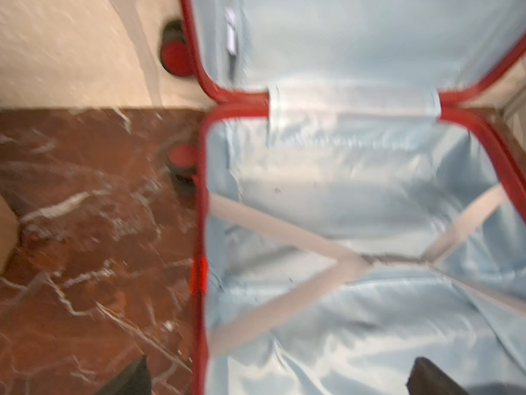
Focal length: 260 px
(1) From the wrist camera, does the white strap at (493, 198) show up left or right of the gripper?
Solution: To line up with the white strap at (493, 198), the gripper must shift right.
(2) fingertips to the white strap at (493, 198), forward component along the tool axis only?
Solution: Along the gripper's pointing direction, the white strap at (493, 198) lies ahead of the fingertips by 27.6 centimetres.
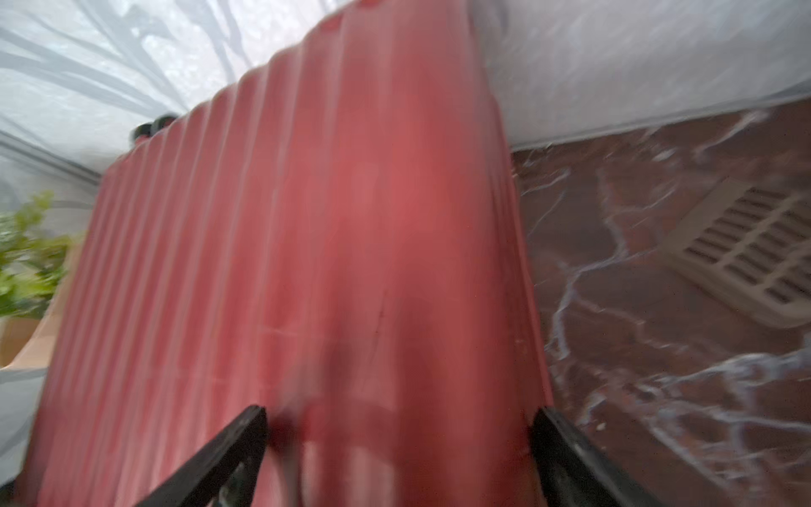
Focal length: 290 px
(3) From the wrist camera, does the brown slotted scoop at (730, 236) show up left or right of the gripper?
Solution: To line up with the brown slotted scoop at (730, 236), the gripper must shift right.
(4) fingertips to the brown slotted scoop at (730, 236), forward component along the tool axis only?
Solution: Along the gripper's pointing direction, the brown slotted scoop at (730, 236) lies ahead of the fingertips by 14.7 centimetres.
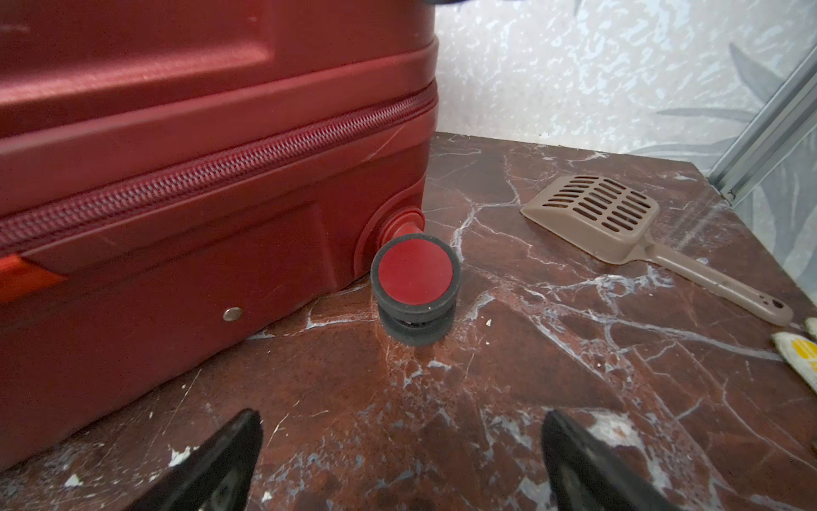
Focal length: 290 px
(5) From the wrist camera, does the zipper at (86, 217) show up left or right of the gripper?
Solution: To line up with the zipper at (86, 217), the gripper must shift left.
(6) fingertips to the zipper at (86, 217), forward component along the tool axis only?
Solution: Along the gripper's pointing direction, the zipper at (86, 217) lies ahead of the fingertips by 1.9 centimetres.
